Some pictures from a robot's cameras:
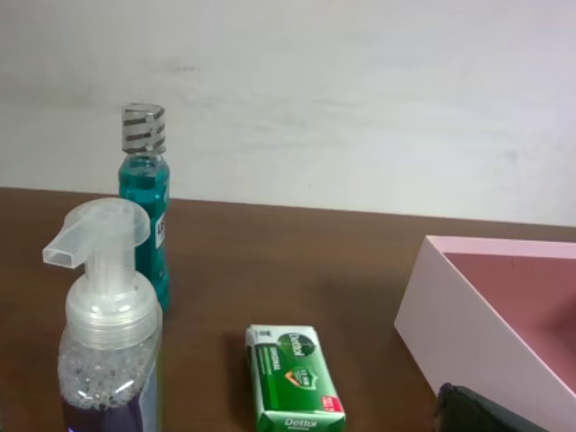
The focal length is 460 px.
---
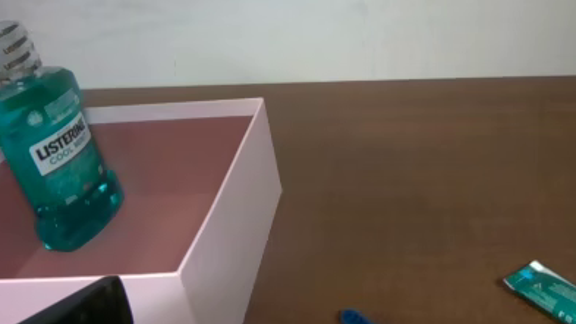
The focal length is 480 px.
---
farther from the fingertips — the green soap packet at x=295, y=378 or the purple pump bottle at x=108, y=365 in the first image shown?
the green soap packet
